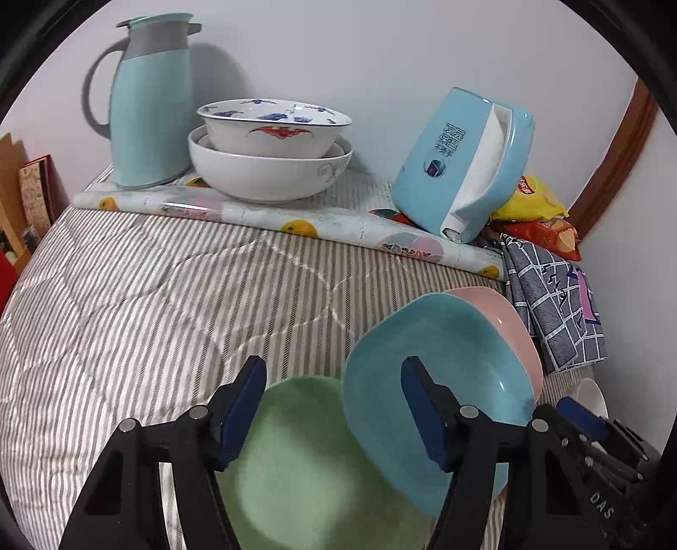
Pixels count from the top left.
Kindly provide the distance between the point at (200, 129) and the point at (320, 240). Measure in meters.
Approximately 0.209 meters.
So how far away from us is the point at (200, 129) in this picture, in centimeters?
Roughly 23.9 centimeters from the viewpoint.
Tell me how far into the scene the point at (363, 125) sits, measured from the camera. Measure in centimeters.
It's about 34.5 centimeters away.
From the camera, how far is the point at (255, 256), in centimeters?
Roughly 24.1 centimeters.
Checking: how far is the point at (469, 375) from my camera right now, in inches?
Approximately 7.0 inches.
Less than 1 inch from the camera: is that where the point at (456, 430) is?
No
